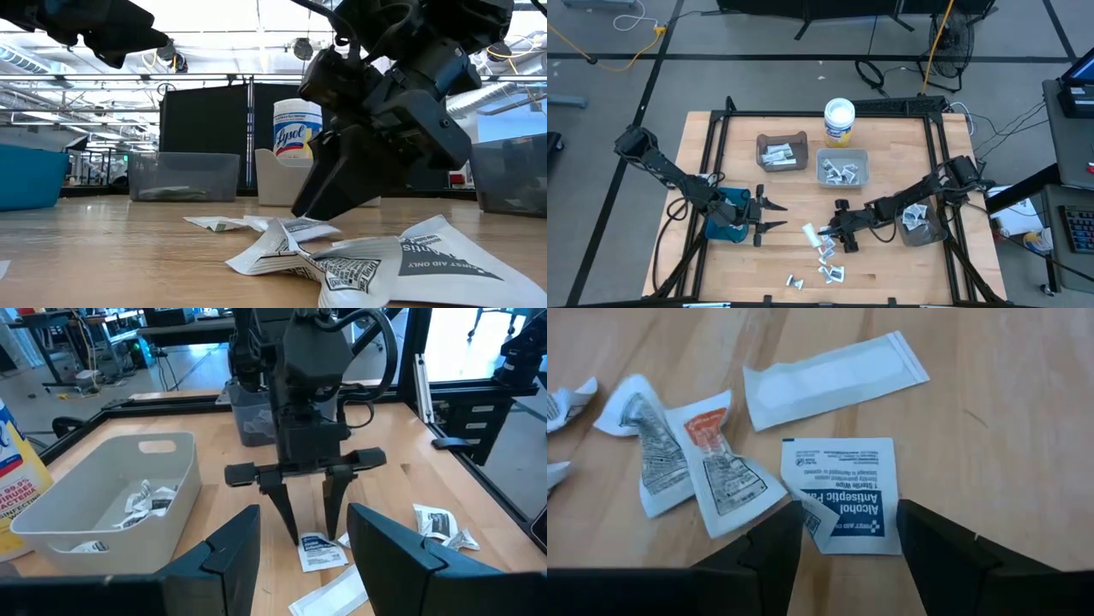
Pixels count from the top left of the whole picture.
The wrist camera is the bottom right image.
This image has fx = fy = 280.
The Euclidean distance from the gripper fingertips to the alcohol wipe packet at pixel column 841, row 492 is 8 mm.
